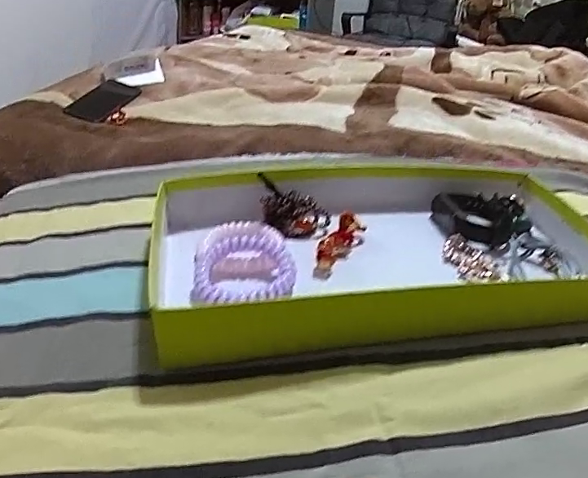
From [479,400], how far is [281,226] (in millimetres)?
170

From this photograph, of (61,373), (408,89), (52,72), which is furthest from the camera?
(52,72)

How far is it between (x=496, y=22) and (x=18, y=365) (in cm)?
252.1

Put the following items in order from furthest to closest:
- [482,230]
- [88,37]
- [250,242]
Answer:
1. [88,37]
2. [482,230]
3. [250,242]

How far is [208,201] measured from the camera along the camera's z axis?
0.335m

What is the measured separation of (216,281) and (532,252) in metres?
0.209

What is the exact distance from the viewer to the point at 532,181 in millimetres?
366

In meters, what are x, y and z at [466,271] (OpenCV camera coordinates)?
(0.102, 0.017, 0.285)

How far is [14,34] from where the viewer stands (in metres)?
1.459

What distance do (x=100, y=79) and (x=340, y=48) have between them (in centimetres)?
81.4

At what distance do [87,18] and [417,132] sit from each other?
167.0 cm

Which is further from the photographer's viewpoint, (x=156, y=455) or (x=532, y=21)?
(x=532, y=21)

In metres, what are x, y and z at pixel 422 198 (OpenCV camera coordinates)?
(0.092, -0.032, 0.363)

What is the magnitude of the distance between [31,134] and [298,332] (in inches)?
26.11

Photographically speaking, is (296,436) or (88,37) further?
(88,37)

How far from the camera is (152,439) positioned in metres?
0.181

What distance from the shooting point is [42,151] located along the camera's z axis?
67.1 cm

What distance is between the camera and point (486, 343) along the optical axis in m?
0.235

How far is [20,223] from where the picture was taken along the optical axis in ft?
1.158

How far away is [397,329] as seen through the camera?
0.228m

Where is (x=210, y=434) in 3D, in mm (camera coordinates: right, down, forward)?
(-34, 74, 184)

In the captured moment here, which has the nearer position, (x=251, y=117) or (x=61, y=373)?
(x=61, y=373)

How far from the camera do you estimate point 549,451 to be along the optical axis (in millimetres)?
174
